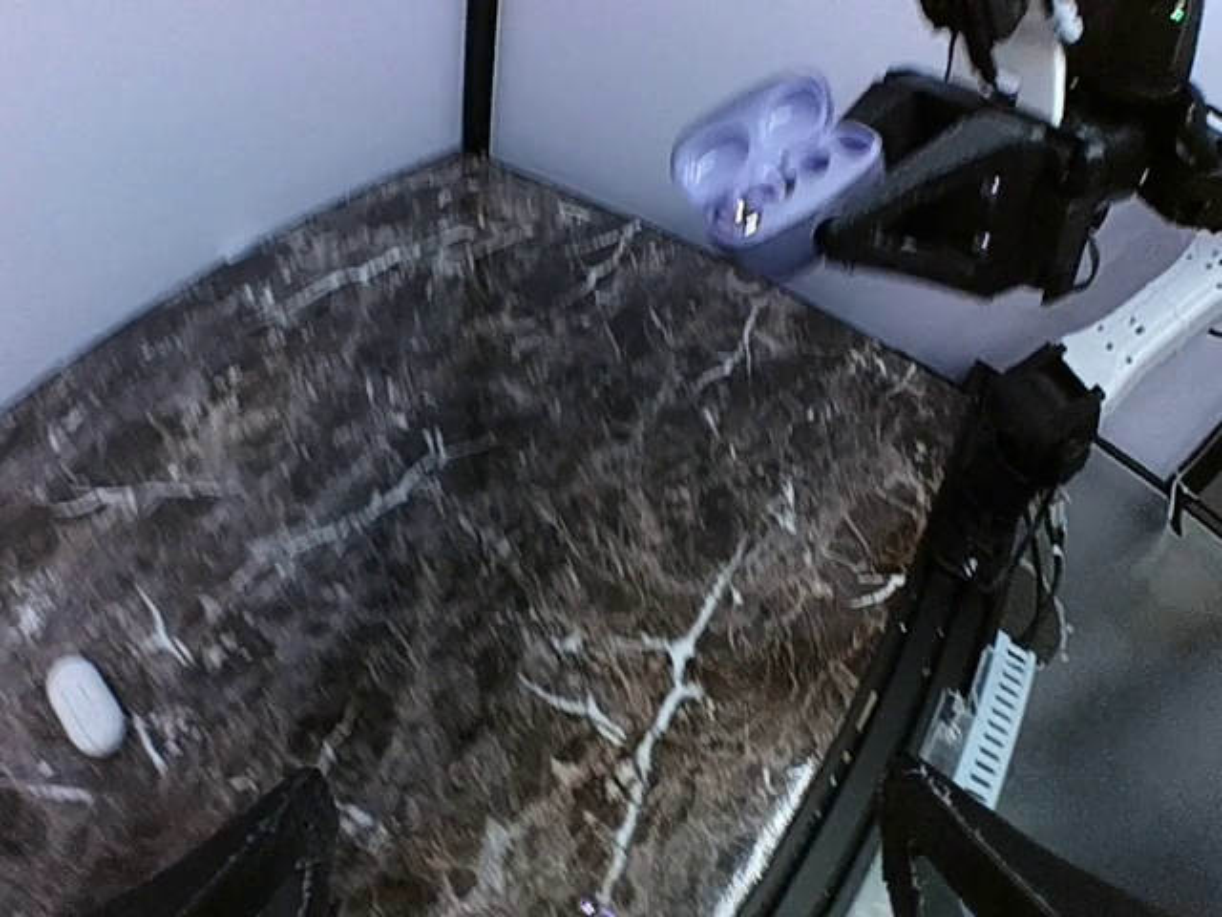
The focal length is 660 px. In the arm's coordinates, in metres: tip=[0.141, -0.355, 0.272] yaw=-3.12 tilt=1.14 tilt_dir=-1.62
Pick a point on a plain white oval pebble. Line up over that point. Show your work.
Plain white oval pebble: pixel (86, 707)
Spot straight below the gripper: (539, 896)
Offset right in the image ≈ -0.277 m
Offset up in the image ≈ 0.061 m
Image right, in the arm's axes = (cos(yaw), sin(yaw)) = (cos(-3.12), sin(-3.12)) = (-1.000, -0.022)
Image up, in the arm's axes = (-sin(yaw), cos(yaw)) = (0.022, -1.000)
Move = offset right × image right + offset up × image up = -0.277 × (-1.000, -0.022) + 0.061 × (0.022, -1.000) = (0.278, -0.055) m
New position = tip + move = (0.141, -0.355) + (0.278, -0.055) = (0.419, -0.410) m
Distance to move = √(0.278² + (-0.055)²) = 0.283 m
Lined up to begin with (within 0.02 m)? 0.283 ≥ 0.02, so no
